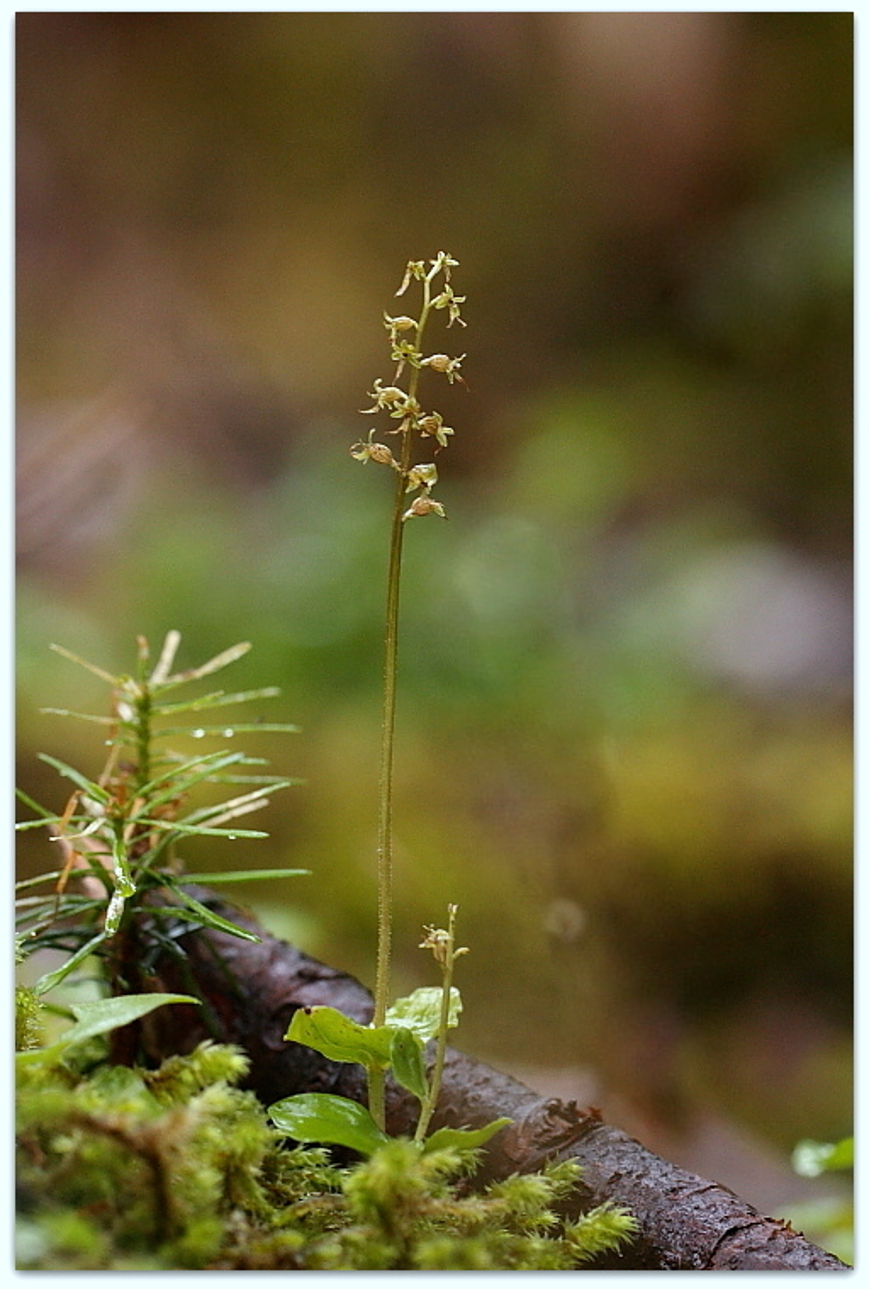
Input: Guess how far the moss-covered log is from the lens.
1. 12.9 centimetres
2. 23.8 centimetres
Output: 2.
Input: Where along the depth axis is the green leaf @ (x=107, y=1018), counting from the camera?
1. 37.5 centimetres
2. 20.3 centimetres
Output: 2.
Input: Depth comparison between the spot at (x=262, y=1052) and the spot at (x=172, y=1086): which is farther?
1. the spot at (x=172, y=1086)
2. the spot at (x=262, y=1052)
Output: 2.
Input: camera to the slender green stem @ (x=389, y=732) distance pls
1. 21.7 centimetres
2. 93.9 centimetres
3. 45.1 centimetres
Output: 1.
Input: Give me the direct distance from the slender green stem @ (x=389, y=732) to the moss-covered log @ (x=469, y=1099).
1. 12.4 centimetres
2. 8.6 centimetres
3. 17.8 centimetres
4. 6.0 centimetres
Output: 4.
